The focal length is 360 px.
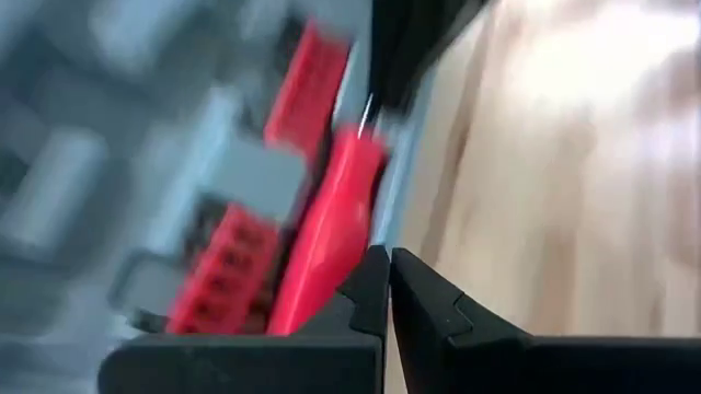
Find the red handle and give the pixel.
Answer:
[349, 257]

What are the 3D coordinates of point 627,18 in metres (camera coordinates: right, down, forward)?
(0.203, -0.136, 0.260)

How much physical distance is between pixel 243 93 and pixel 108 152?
0.046 metres

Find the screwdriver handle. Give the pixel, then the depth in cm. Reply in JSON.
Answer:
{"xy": [323, 229], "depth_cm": 11.1}

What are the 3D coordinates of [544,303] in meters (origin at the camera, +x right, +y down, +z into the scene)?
(0.096, 0.051, 0.176)

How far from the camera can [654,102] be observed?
0.260 meters

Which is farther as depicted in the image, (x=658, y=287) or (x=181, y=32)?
(x=658, y=287)

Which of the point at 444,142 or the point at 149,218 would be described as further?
the point at 444,142

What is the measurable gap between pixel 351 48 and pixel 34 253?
0.117m

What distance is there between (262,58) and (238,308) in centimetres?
8.5

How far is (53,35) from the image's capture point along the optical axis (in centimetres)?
10.1

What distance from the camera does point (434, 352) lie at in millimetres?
63

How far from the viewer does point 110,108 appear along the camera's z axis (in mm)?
109

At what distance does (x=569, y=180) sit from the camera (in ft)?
0.656

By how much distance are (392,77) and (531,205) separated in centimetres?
11.4

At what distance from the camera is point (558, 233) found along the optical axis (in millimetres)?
188

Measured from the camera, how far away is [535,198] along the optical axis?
18.5 cm

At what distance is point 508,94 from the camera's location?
0.615 ft

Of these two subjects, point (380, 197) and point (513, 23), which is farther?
point (513, 23)
